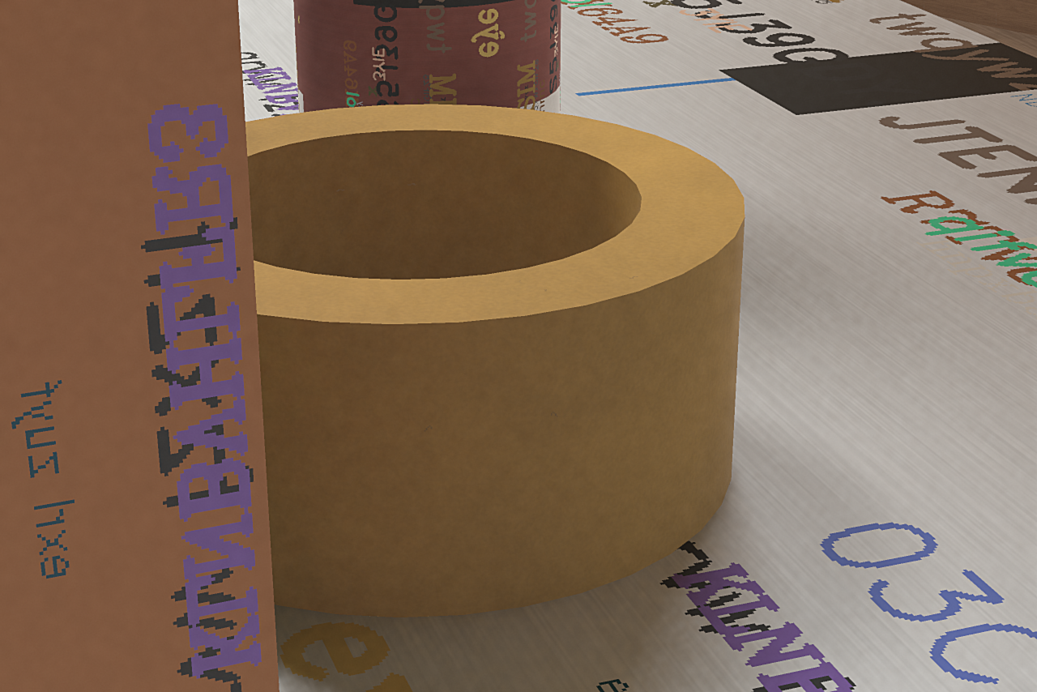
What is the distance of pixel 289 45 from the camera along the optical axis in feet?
1.955

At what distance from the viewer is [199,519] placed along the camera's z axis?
0.180 metres

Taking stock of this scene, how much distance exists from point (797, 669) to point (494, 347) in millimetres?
64

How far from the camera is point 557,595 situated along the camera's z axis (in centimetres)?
28.7

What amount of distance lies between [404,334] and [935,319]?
162 mm

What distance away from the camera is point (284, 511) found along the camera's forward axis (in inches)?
10.97

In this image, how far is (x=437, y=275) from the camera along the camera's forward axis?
0.360m

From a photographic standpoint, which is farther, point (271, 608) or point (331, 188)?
point (331, 188)

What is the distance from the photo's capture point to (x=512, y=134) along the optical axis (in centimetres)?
34.6

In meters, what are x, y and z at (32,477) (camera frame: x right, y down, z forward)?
(-0.045, 0.012, 0.172)

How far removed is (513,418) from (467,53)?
17.7 cm

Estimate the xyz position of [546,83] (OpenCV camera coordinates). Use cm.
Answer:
(0.7, -6.3, 44.9)

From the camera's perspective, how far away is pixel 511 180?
1.144 feet

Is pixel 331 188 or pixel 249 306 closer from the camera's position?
pixel 249 306

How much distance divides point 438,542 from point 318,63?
0.193m

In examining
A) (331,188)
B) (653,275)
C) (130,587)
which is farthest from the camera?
(331,188)

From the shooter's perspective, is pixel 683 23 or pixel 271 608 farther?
pixel 683 23

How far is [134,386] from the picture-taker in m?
0.173

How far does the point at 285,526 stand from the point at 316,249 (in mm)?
85

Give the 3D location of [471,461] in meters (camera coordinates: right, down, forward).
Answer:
(-0.007, 0.017, 0.273)

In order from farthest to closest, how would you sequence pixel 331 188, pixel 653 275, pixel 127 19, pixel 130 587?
1. pixel 331 188
2. pixel 653 275
3. pixel 130 587
4. pixel 127 19

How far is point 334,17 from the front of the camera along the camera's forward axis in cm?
43.3

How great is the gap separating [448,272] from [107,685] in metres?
0.184
